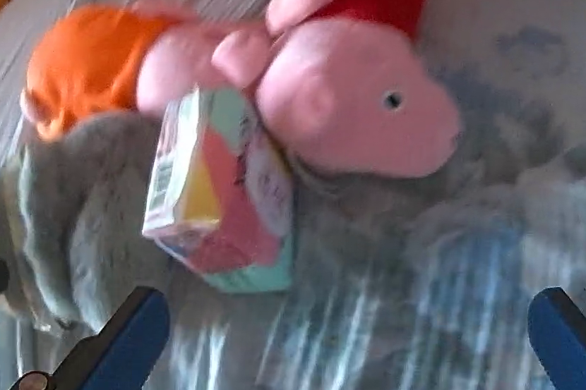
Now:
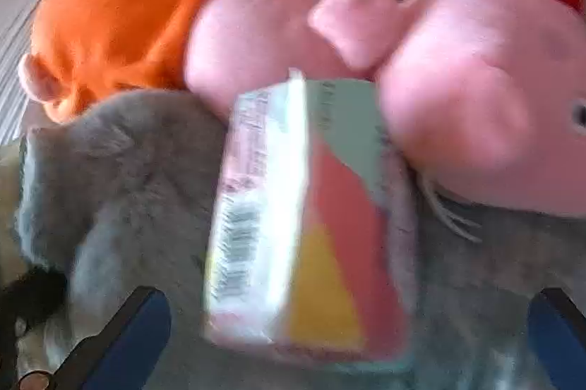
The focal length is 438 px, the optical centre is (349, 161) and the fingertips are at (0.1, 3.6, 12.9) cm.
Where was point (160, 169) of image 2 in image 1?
[129, 161]
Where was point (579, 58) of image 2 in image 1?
[391, 61]
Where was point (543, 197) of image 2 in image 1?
[367, 161]
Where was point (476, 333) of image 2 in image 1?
[338, 262]
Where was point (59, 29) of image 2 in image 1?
[49, 70]
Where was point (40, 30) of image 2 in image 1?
[35, 71]
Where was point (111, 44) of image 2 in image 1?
[87, 80]
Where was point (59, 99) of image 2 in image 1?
[50, 120]
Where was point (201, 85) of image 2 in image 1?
[147, 105]
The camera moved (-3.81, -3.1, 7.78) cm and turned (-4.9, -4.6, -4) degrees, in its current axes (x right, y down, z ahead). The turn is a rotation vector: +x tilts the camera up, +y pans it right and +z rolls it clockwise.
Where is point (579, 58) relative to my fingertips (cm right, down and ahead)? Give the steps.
Match in image 1: (391, 61)
Lens distortion: too large to triangulate
Depth by eye ≈ 13.5 cm
Right of the camera ≈ 8.0 cm
Down from the camera ≈ -3.6 cm
Offset = (right, down, depth) − fingertips = (8.0, -3.6, 13.5) − (0.1, 3.6, 12.9) = (7.9, -7.2, 0.6) cm
Between the fingers? no
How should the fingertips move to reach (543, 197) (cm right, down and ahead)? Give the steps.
Match in image 1: (367, 161)
Lens distortion: too large to triangulate
Depth by eye ≈ 14.0 cm
Right of the camera ≈ 6.7 cm
Down from the camera ≈ 1.2 cm
Offset = (right, down, depth) − fingertips = (6.7, 1.2, 14.0) − (0.1, 3.6, 12.9) = (6.6, -2.4, 1.1) cm
Between the fingers? no
